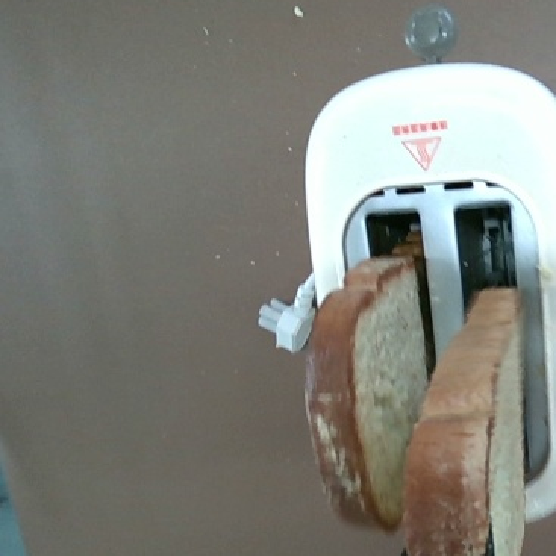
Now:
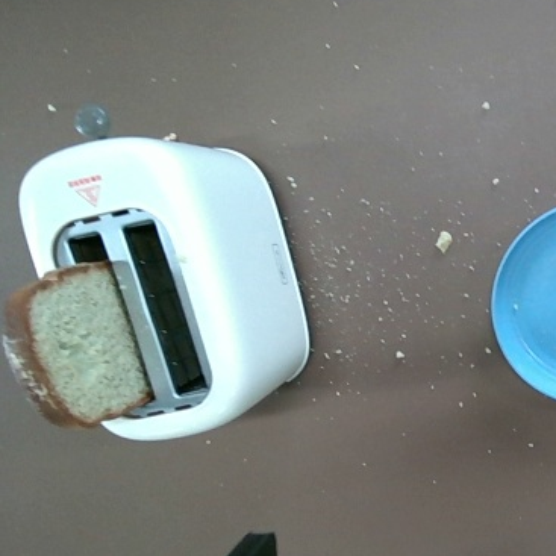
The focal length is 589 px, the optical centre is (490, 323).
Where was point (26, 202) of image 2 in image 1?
[317, 149]
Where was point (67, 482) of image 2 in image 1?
[233, 492]
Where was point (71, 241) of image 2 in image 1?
[370, 218]
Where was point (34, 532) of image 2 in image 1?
[186, 540]
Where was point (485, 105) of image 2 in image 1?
out of view
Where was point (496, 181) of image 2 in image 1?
out of view
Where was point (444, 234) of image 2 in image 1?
out of view
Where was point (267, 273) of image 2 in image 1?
out of view
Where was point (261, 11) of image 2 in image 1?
out of view
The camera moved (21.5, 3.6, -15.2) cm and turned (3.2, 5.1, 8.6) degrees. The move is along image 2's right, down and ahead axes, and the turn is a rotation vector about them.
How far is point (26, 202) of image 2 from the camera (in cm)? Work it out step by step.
Same point in image 1: (317, 149)
Lens distortion: too large to triangulate
Depth ~ 40.3 cm
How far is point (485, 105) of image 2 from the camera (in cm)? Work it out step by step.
Same point in image 1: out of view, so can't triangulate
Depth ~ 53.9 cm
